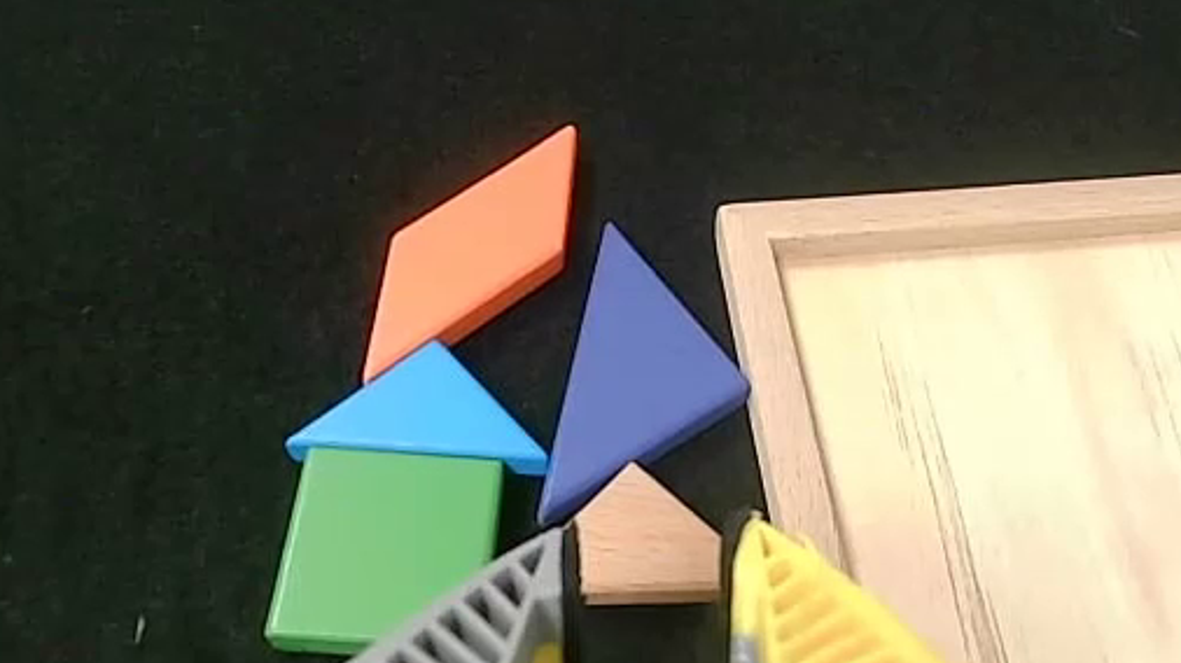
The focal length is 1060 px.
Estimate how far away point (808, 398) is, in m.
0.203
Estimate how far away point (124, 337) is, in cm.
20.0
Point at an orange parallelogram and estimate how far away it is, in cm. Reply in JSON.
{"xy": [472, 243], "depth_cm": 20.9}
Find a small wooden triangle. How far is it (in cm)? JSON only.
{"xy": [640, 535], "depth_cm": 18.6}
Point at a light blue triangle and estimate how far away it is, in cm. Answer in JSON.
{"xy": [421, 419], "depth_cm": 18.9}
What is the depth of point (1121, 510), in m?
0.194
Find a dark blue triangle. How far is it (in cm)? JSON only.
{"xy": [631, 370], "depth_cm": 20.1}
